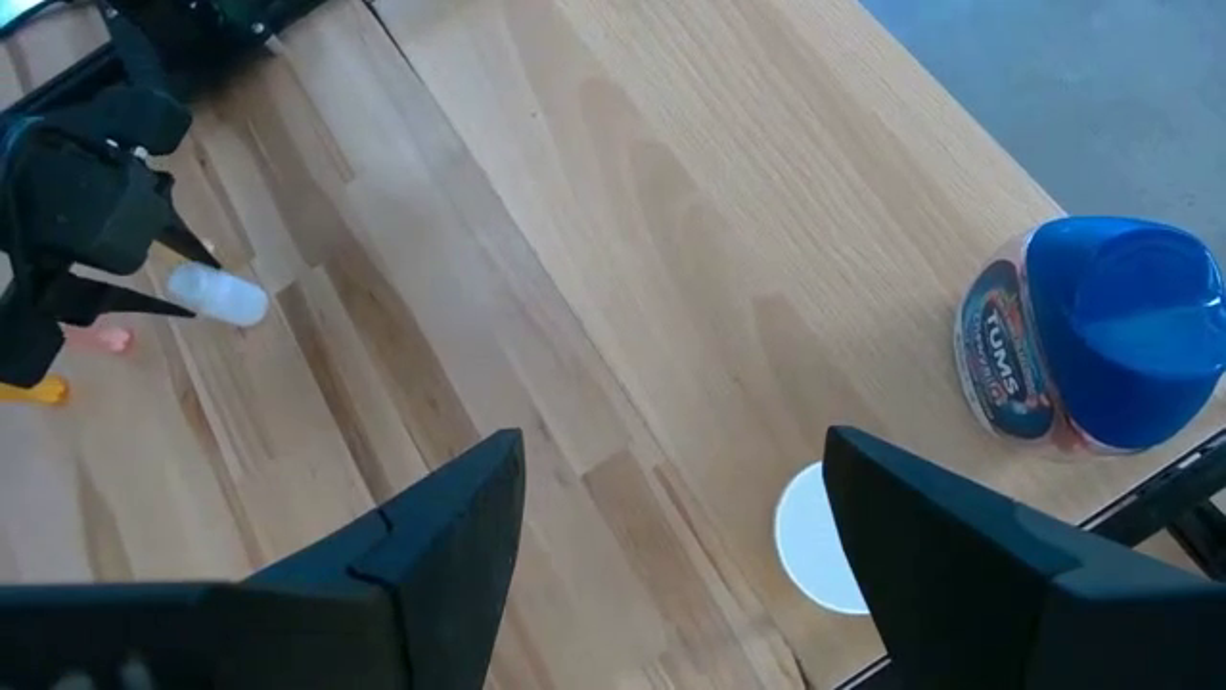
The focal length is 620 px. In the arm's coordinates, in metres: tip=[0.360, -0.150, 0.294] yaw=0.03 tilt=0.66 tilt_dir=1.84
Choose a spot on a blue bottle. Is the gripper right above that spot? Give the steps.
Blue bottle: pixel (1098, 334)
Spot straight below the gripper: (717, 492)
Error right in the picture ≈ 0.106 m
Error up in the picture ≈ 0.036 m
Picture right, in the arm's axes = (cos(yaw), sin(yaw)) = (cos(0.03), sin(0.03)) = (1.000, 0.030)
Picture up, in the arm's axes = (-sin(yaw), cos(yaw)) = (-0.030, 1.000)
Move = error right × picture right + error up × picture up = 0.106 × (1.000, 0.030) + 0.036 × (-0.030, 1.000) = (0.105, 0.039) m
Goal = tip + move = (0.360, -0.150) + (0.105, 0.039) = (0.465, -0.111) m
Distance to move = √(0.105² + 0.039²) = 0.112 m
Lined up (within 0.02 m)? 0.112 ≥ 0.02, so no
